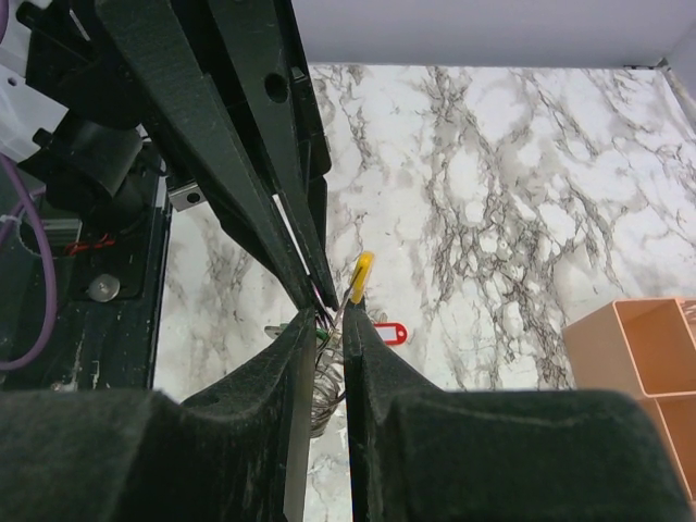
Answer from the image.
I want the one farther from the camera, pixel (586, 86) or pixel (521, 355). Pixel (586, 86).
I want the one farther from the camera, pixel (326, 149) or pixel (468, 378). Pixel (468, 378).
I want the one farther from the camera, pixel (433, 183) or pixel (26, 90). Pixel (433, 183).
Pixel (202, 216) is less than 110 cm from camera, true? Yes.
